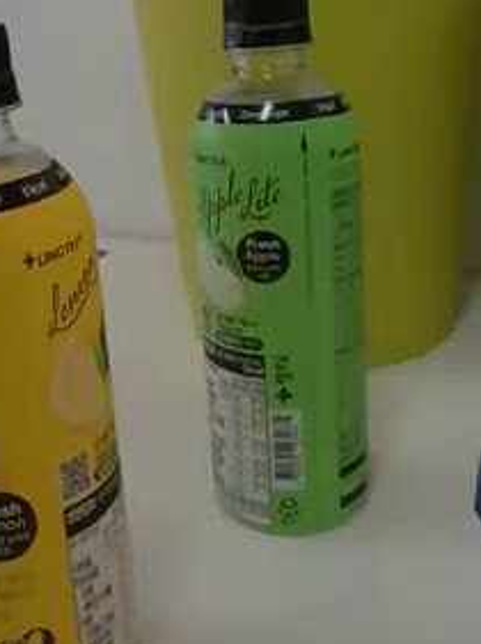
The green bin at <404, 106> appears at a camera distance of forty-three centimetres.
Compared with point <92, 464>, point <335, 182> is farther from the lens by six centimetres.
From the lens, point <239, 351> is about thirty-three centimetres away.
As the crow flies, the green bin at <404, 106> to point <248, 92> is fourteen centimetres.
